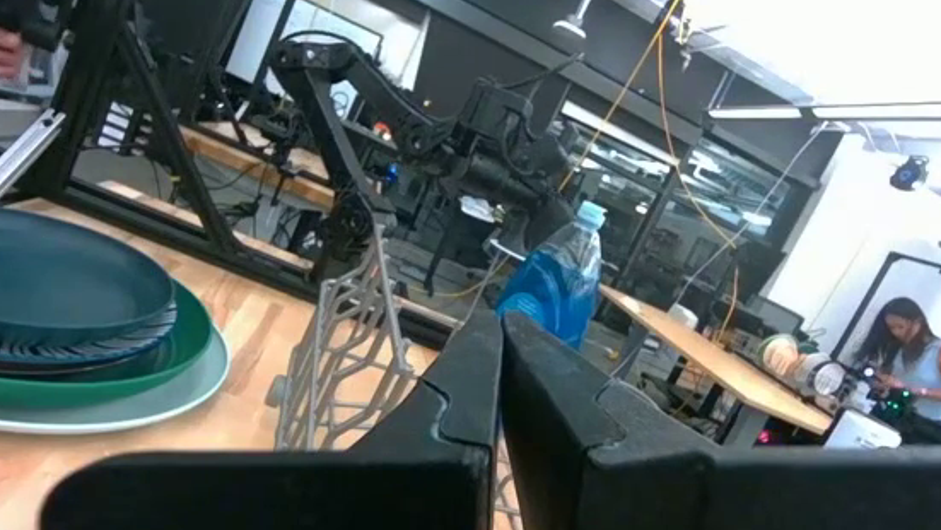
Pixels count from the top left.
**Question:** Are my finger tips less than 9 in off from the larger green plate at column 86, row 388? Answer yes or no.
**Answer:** no

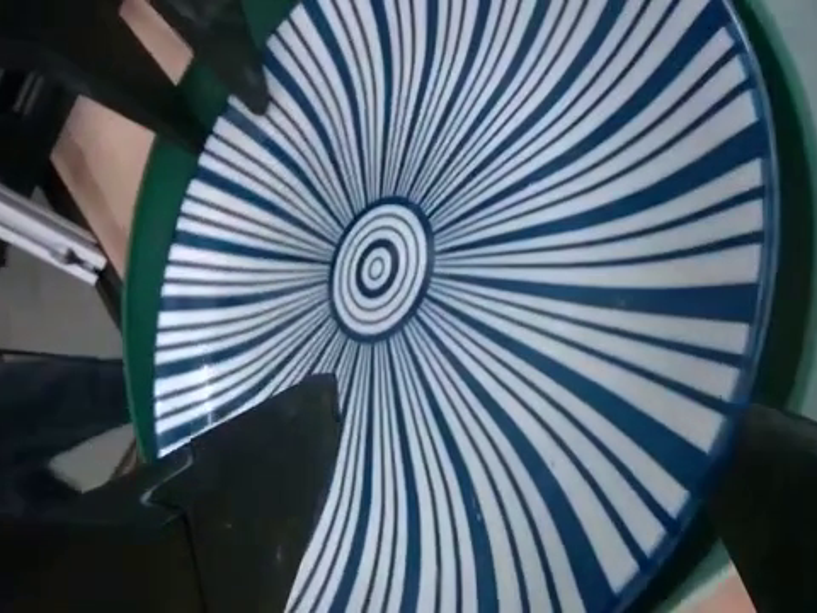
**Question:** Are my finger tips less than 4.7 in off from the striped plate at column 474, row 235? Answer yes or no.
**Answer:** yes

